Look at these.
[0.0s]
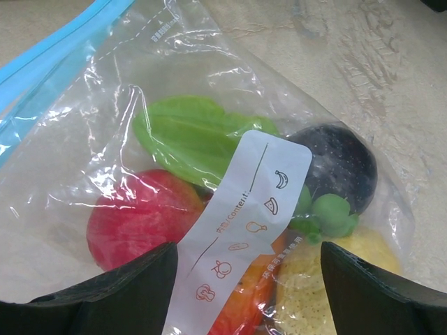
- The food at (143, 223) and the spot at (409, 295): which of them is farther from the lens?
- The food at (143, 223).
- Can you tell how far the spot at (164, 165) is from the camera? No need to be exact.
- Roughly 185 millimeters.
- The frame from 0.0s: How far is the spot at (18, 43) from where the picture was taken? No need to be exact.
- Roughly 240 millimeters.
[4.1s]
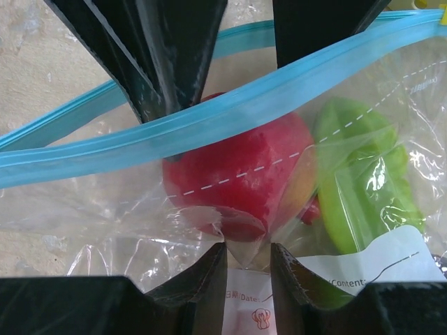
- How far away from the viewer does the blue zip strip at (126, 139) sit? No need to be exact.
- Roughly 82 millimeters.
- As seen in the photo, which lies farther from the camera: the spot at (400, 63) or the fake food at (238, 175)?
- The spot at (400, 63).
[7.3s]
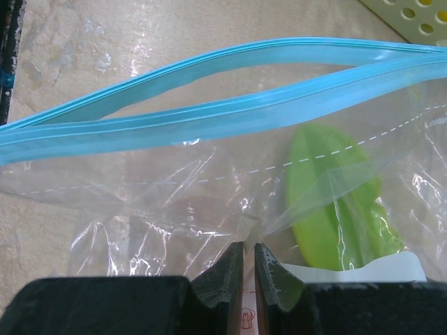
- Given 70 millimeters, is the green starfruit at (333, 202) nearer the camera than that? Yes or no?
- No.
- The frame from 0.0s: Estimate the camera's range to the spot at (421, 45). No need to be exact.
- Roughly 235 millimeters.
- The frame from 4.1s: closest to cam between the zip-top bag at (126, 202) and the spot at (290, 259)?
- The spot at (290, 259).
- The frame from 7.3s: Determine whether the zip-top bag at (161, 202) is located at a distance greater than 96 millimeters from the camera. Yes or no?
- Yes.
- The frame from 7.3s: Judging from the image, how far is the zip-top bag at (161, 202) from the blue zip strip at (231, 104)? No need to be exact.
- Roughly 122 millimeters.
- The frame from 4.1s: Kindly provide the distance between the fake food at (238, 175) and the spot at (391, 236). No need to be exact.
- Roughly 80 millimeters.
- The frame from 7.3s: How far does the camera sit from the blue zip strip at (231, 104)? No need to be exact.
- Roughly 89 millimeters.
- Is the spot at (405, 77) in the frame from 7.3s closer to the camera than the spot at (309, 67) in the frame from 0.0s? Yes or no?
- Yes.
